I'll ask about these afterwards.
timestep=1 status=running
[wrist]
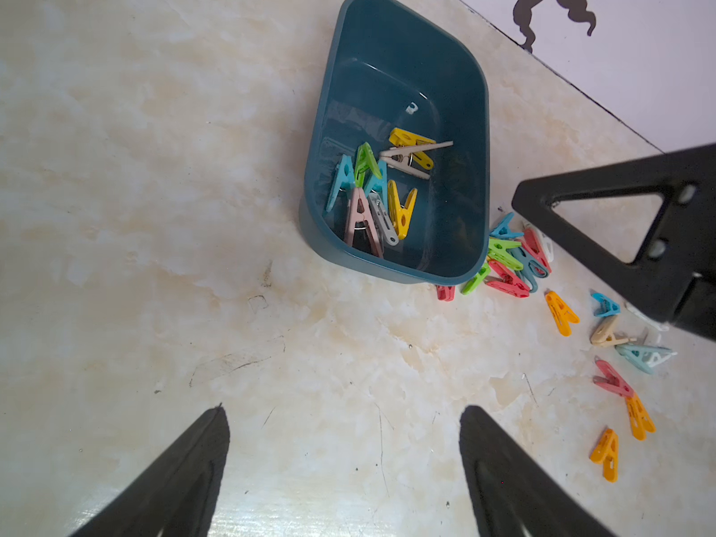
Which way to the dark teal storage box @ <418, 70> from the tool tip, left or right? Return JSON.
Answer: {"value": "right"}
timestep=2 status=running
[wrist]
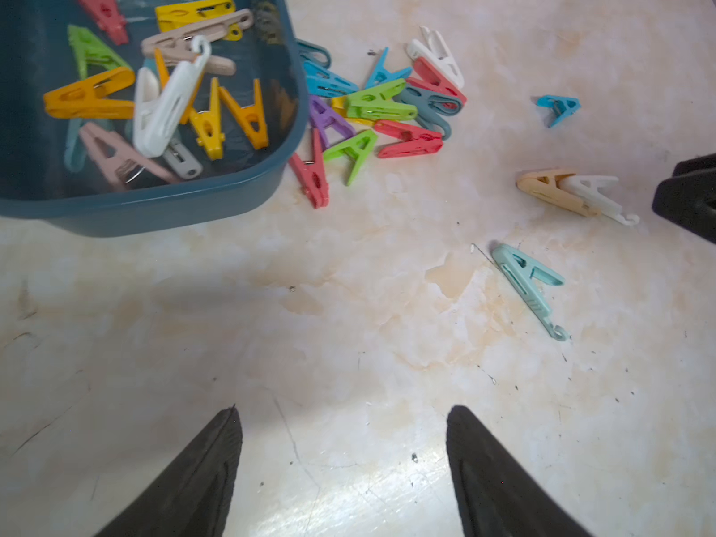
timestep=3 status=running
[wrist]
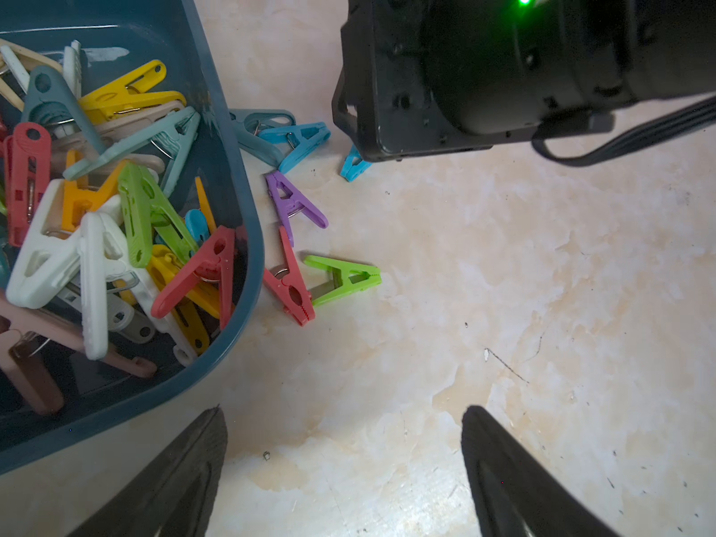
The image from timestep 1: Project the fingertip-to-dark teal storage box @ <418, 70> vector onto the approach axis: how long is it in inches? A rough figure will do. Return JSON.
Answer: {"value_in": 13}
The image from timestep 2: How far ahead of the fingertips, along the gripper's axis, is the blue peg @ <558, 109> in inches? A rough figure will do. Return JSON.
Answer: {"value_in": 10}
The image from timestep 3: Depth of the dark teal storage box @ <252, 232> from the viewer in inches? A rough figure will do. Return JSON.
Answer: {"value_in": 5}
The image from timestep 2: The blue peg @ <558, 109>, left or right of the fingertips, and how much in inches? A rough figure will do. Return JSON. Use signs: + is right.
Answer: {"right_in": 9}
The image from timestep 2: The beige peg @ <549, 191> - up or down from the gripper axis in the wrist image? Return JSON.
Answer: {"value": "up"}
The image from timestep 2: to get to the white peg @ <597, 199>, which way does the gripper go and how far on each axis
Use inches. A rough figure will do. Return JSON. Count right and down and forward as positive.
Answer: {"right_in": 9, "down_in": -1, "forward_in": 8}
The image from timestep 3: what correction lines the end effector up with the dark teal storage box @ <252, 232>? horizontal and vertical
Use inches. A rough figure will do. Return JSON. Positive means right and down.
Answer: {"right_in": -1, "down_in": -2}
